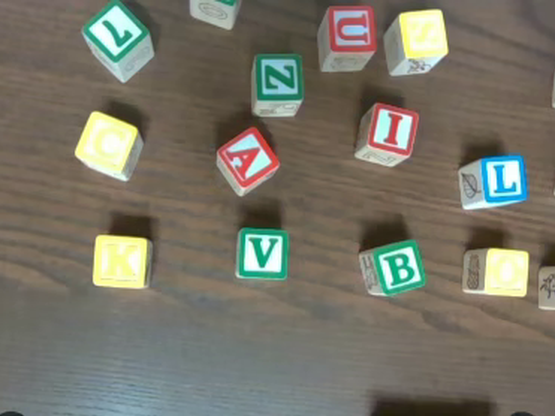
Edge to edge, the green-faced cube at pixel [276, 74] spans 3.2 centimeters.
